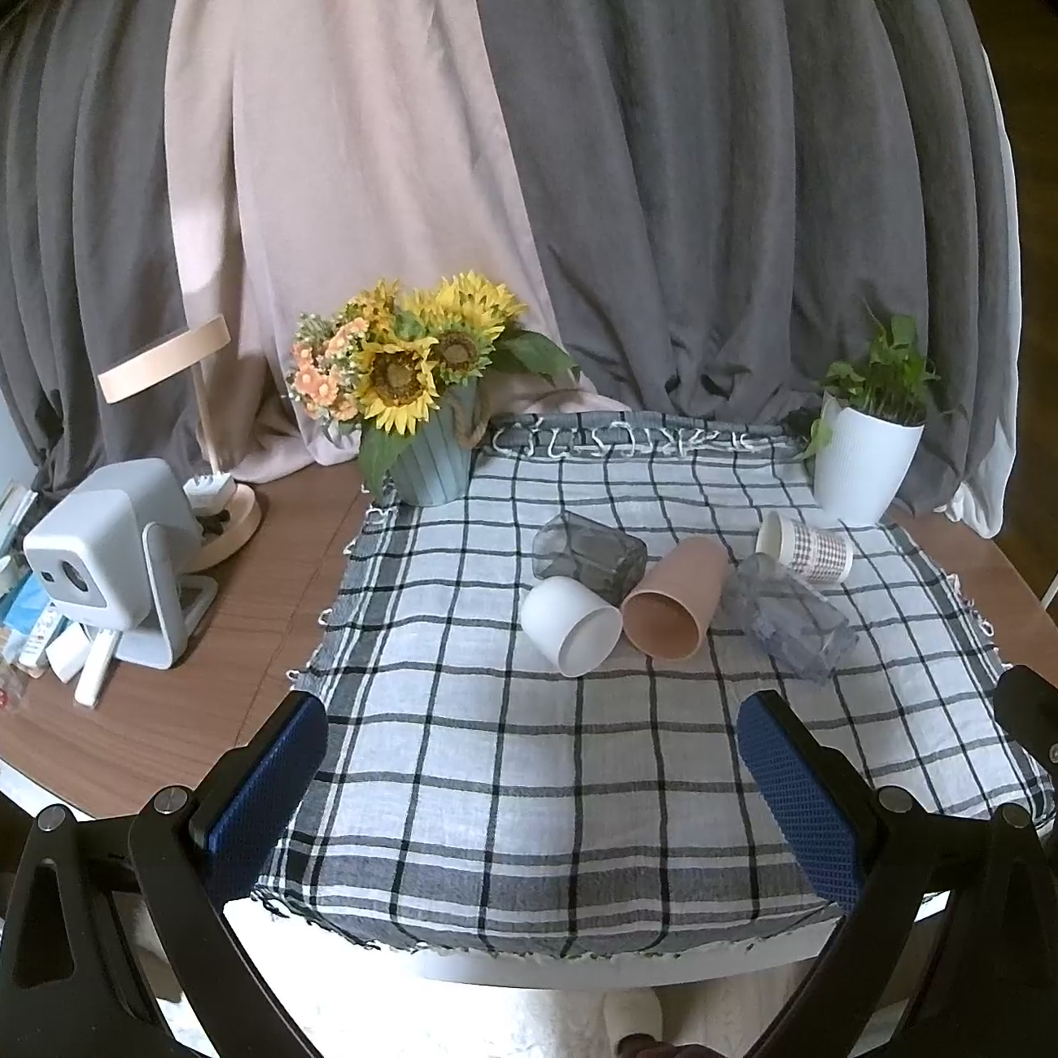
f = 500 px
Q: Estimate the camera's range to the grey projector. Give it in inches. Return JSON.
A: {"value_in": 12.7}
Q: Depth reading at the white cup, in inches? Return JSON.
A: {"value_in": 14.6}
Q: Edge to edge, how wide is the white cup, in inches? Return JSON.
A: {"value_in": 3.3}
